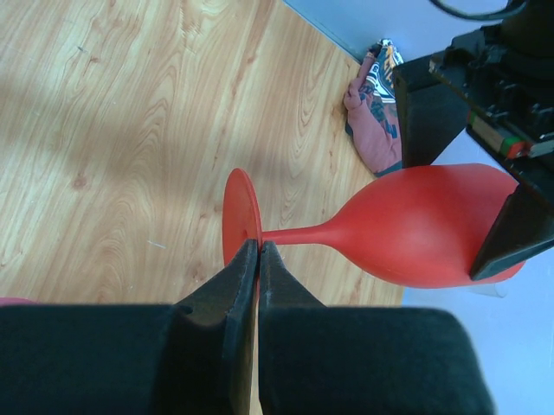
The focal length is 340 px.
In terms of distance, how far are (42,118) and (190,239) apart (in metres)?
0.200

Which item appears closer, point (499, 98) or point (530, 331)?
point (499, 98)

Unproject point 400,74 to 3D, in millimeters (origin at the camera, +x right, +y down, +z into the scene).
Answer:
(78, -81, 208)

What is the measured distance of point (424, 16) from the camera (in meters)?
0.534

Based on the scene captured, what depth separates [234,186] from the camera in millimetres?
182

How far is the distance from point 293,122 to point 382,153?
0.170m

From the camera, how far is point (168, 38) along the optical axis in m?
0.400

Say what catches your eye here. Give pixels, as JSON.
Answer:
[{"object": "red wine glass", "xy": [425, 229]}]

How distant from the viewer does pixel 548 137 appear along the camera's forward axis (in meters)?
0.127

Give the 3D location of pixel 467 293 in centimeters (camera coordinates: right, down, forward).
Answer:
(33.3, 15.3, 57.7)

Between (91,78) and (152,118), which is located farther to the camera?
(152,118)

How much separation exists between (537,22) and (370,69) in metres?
0.480

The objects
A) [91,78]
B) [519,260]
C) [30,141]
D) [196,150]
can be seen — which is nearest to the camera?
[519,260]

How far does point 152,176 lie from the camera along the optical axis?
390 millimetres

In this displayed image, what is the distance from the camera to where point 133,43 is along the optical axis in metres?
0.379

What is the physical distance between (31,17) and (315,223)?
422mm

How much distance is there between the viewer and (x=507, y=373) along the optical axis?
49.9 centimetres

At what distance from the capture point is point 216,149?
0.436 meters
